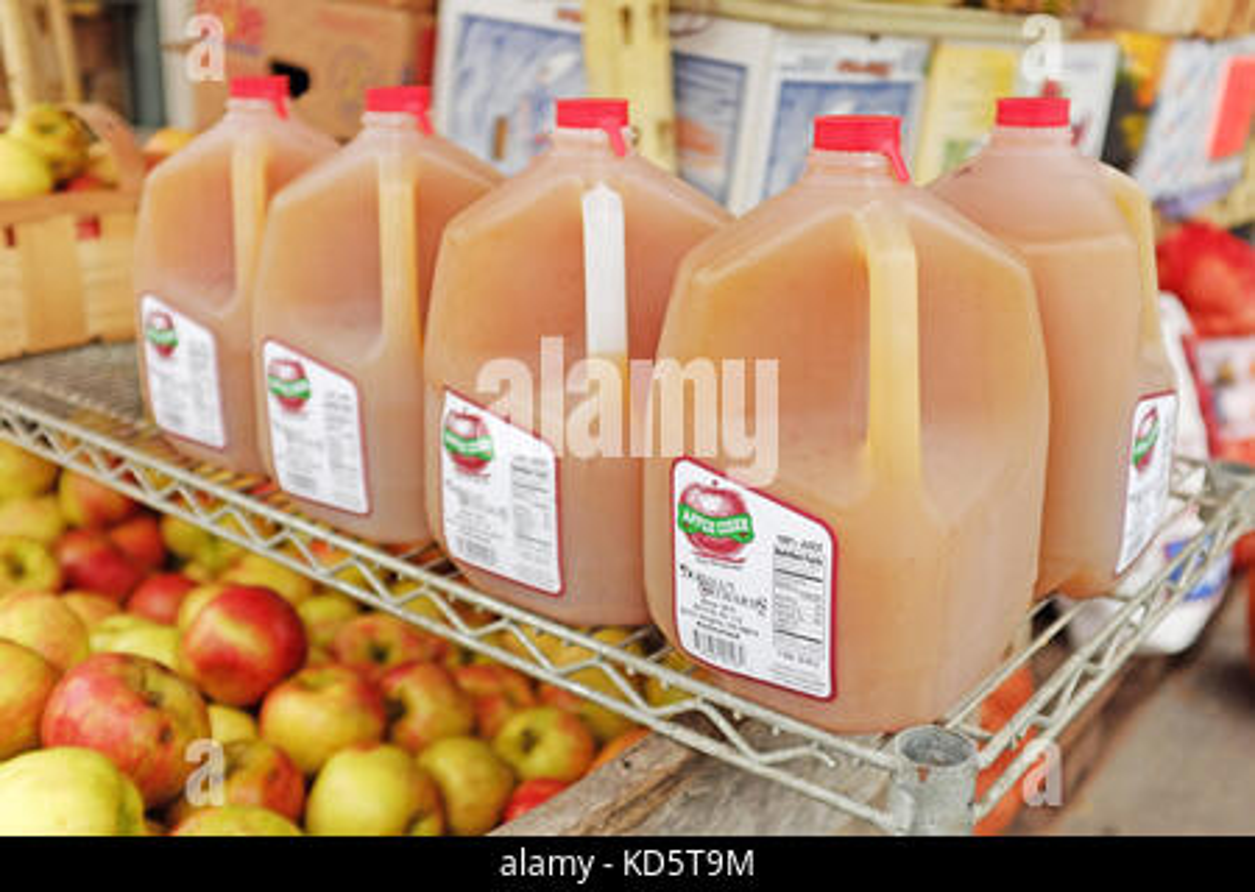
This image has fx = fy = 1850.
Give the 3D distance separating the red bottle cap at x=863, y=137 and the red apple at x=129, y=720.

50.3 cm

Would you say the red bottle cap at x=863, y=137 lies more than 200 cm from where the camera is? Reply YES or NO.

NO

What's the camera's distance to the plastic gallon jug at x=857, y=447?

77.2 cm

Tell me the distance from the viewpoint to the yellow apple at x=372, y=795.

103.5 cm

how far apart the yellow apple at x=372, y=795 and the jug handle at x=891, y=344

44.9 cm

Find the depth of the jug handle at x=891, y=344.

74.5 cm

